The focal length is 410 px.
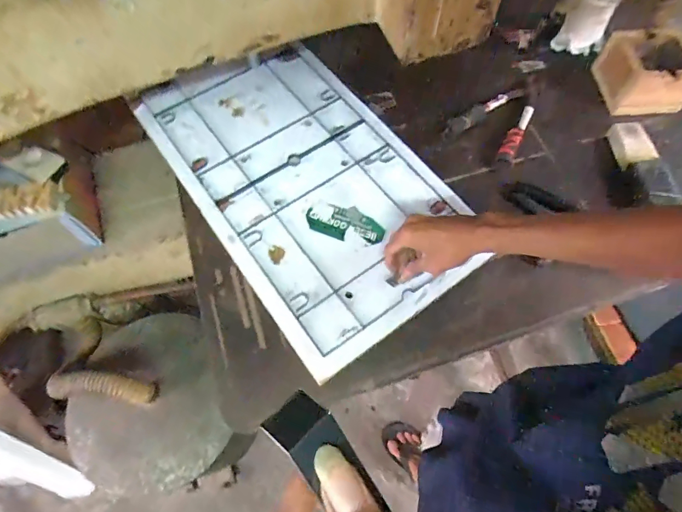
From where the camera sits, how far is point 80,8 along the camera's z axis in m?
0.443

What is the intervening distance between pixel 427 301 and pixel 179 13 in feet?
1.558

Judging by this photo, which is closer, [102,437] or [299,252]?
[299,252]

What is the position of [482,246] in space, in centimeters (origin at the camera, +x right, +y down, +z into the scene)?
(16.5, -1.1, 47.4)

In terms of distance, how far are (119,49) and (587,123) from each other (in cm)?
74.6

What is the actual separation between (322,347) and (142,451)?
1.921ft

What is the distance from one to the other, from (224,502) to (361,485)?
1.224m

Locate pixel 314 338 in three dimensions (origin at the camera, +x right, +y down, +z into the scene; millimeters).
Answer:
(-36, 111, 548)

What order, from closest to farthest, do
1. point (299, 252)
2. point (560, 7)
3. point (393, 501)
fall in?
point (299, 252)
point (560, 7)
point (393, 501)

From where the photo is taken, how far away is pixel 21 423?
44.49 inches

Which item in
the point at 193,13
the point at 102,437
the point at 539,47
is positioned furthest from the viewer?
the point at 102,437

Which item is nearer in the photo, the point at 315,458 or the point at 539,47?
the point at 315,458

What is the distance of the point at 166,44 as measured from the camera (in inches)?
20.01

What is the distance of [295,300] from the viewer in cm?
57.3

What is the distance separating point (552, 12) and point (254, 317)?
68.6 cm

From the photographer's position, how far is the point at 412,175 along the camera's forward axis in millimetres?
657

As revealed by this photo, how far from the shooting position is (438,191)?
2.121 feet

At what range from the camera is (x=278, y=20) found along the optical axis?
649mm

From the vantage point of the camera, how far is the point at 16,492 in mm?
1152

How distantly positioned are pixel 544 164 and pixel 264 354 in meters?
0.547

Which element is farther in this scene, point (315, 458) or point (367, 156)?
point (367, 156)

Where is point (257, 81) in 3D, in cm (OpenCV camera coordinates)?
(-15.4, -32.0, 75.0)

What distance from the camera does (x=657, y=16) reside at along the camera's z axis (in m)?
1.630
